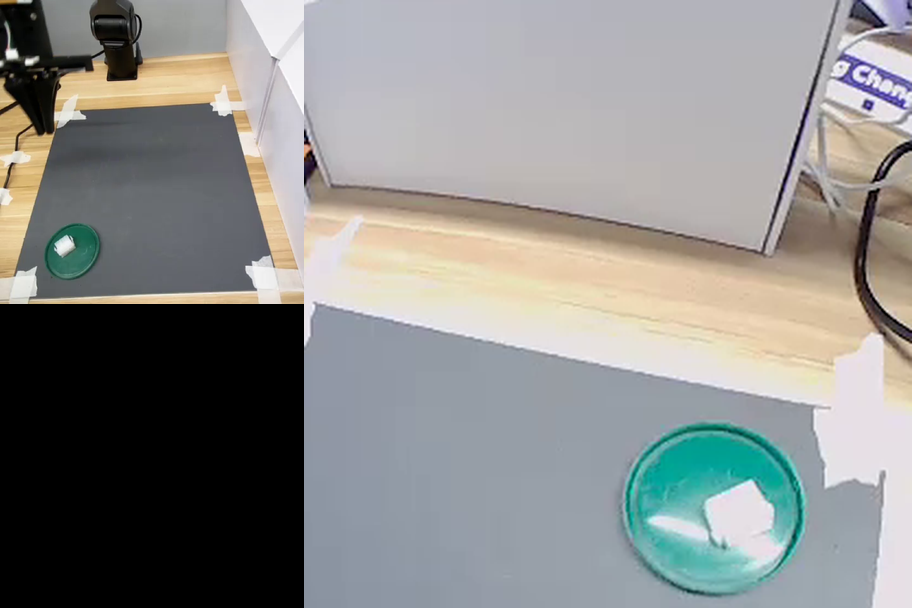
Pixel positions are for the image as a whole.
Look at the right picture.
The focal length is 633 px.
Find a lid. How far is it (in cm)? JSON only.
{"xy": [672, 486], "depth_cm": 29.3}
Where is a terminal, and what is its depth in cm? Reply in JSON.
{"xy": [740, 512], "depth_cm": 28.9}
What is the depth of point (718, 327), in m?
0.345
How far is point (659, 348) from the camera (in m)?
0.334
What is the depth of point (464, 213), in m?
0.367
